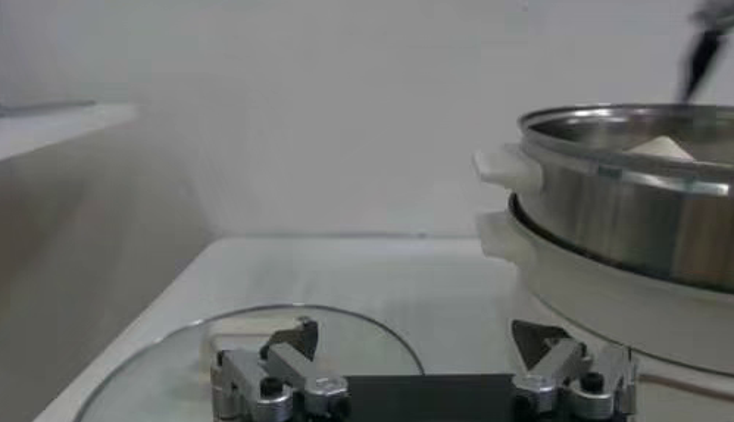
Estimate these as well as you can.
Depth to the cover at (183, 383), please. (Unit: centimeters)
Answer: 43.3
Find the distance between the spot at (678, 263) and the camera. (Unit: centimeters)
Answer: 26.7
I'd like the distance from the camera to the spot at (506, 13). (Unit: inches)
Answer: 24.9
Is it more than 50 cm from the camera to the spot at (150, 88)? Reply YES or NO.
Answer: YES.
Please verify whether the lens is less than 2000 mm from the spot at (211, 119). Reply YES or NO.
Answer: YES.
